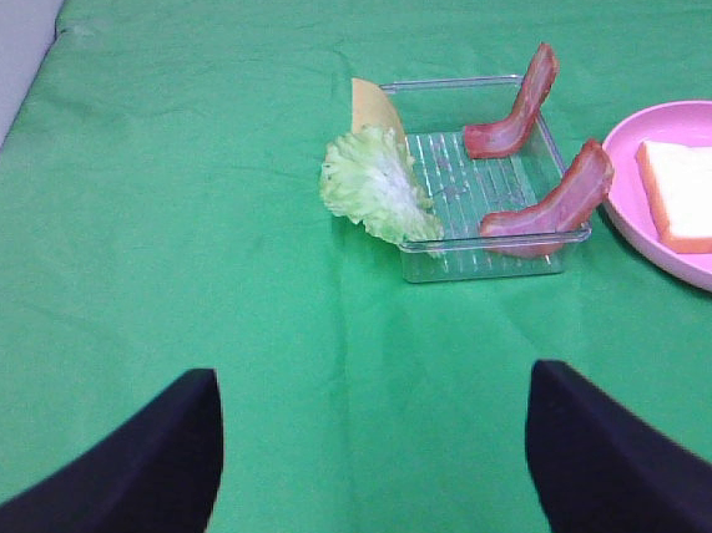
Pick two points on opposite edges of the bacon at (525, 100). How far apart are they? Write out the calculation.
Real size ≈ 10.3 cm
Edge pixels: (474, 157), (559, 64)
Size in the image = sqrt((559 - 474)^2 + (157 - 64)^2) = 126 px
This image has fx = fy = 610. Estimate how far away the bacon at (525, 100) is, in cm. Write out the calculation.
Distance from the camera = focal length * real size / size in the image = 610 * 10.3 / 126 = 49.9 cm
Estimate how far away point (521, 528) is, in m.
0.34
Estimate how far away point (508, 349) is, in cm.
41.3
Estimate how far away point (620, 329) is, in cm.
42.3
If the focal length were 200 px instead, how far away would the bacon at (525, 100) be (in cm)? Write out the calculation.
Distance from the camera = focal length * real size / size in the image = 200 * 10.3 / 126 = 16.3 cm
